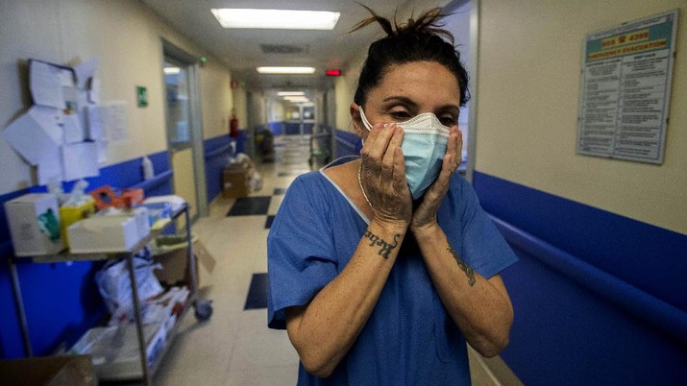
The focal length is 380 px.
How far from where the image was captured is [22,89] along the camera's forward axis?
5.87 feet

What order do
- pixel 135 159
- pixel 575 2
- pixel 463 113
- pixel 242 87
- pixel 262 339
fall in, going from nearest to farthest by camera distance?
pixel 575 2, pixel 262 339, pixel 135 159, pixel 463 113, pixel 242 87

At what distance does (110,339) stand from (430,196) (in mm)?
2082

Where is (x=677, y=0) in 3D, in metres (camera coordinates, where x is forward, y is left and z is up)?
(1.03, -0.90, 0.52)

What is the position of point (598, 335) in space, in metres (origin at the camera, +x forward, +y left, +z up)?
(1.36, -0.90, -0.50)

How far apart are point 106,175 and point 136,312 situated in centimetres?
120

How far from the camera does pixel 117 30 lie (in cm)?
285

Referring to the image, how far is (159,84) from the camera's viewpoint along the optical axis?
3750 millimetres

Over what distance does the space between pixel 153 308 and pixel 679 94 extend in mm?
2532

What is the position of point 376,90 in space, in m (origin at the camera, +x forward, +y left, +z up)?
(0.86, -0.07, 0.23)

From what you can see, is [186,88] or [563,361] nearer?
[563,361]

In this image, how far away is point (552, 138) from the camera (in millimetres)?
1576

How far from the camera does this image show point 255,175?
22.9ft

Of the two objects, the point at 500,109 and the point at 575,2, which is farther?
the point at 500,109

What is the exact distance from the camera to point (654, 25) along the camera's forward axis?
3.60ft

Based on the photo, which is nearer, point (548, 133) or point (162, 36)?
point (548, 133)

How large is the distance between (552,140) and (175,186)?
3.84 metres

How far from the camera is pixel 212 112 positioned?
19.4 feet

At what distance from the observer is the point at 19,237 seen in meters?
1.58

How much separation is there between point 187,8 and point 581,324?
12.2 feet

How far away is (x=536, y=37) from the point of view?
5.39ft

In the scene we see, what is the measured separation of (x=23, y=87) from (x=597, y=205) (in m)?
2.49

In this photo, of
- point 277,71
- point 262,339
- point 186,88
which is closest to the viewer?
point 262,339
